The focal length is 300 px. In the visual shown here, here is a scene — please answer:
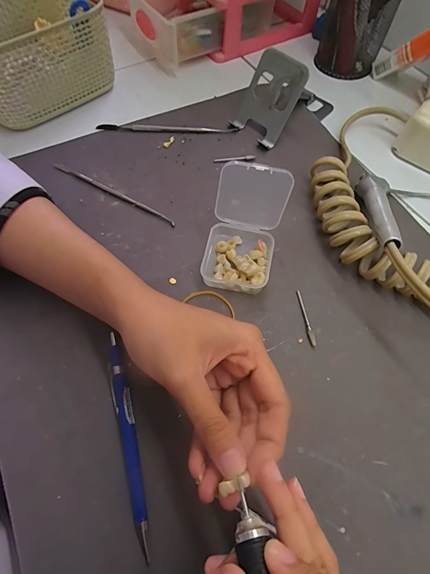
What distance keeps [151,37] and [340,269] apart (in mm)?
373

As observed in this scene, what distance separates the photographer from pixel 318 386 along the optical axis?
22.5 centimetres

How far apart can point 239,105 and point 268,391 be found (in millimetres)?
324

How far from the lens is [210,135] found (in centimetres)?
34.2

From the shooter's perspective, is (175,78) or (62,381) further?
(175,78)

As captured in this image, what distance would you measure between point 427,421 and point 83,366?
252mm

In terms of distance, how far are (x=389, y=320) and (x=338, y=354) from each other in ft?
0.18

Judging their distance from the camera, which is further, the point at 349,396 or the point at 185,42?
the point at 185,42

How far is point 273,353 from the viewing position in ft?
0.77

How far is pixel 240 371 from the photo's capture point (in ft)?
0.59

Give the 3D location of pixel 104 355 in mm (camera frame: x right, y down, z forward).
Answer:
(-83, 51, 227)

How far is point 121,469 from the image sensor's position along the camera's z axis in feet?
0.65

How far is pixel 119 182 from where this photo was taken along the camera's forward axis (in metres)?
0.31

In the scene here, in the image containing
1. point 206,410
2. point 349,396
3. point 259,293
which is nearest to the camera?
point 206,410

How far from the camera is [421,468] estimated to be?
0.664ft

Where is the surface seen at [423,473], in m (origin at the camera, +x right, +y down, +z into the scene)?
(0.138, 0.124, 0.201)

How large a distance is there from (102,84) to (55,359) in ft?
1.07

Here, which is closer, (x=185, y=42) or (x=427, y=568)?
(x=427, y=568)

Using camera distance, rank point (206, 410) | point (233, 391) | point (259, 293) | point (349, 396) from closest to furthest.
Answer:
1. point (206, 410)
2. point (233, 391)
3. point (349, 396)
4. point (259, 293)

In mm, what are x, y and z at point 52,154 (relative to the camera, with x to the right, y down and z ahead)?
(-174, -141, 323)

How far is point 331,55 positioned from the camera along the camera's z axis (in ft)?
1.28

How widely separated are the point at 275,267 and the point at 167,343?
0.13 meters

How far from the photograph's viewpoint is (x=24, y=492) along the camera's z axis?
192mm
